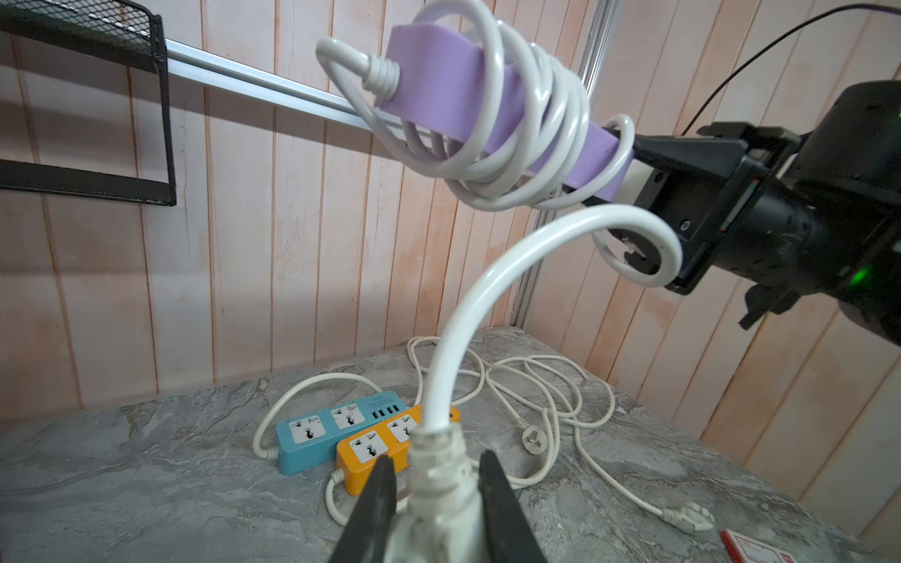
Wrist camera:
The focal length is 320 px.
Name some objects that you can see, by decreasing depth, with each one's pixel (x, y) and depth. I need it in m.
- blue power strip: [305, 441]; 0.352 m
- orange power strip: [357, 454]; 0.347 m

